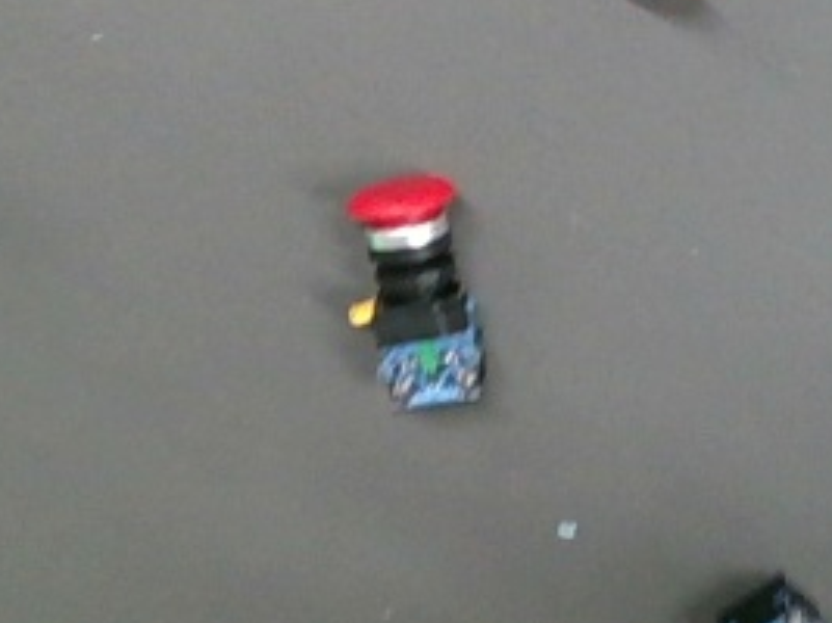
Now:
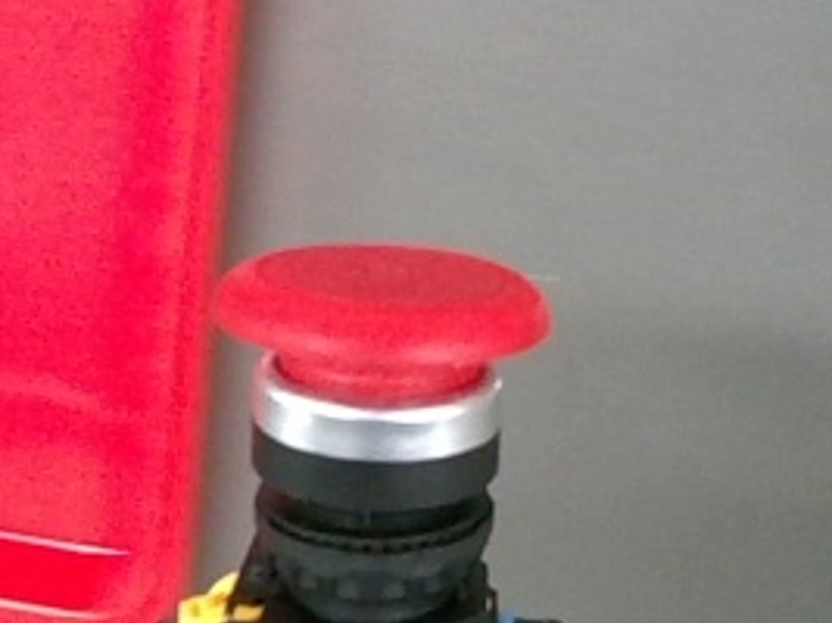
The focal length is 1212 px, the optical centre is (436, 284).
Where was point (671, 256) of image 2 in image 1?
out of view
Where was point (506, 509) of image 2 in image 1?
[111, 60]
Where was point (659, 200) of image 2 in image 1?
out of view
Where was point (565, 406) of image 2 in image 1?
out of view
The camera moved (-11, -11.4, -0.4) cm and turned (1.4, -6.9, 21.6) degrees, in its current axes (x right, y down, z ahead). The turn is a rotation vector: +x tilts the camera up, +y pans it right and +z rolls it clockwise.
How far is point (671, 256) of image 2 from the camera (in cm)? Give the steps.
Match in image 1: out of view, so can't triangulate
Depth ≈ 42.0 cm
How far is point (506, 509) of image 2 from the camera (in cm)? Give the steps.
Match in image 1: (111, 60)
Lens distortion: small
With the camera's turn undone = (111, 60) rotated by (-1.4, 6.9, -21.6) degrees = (209, 200)
Shift in y = 200 - 509 = -309 px
Pixels from centre = 200 - 284 = -84 px
Depth = (focal length × move down - pixels from centre × move ahead) / shift = (1212 × (-11.4) - (-84) × (-0.4)) / (-309) = (-13816.8 - 33.6) / (-309) = -13850.4 / (-309) = 44.8 cm
